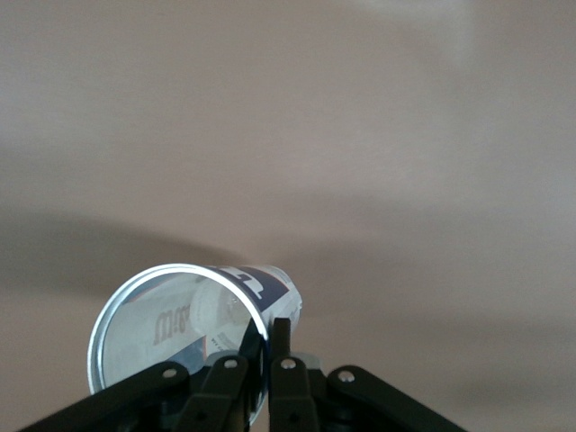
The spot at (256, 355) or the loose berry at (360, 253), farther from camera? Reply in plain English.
I can't spot any loose berry.
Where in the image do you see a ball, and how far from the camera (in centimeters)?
I can't find the ball in this picture.
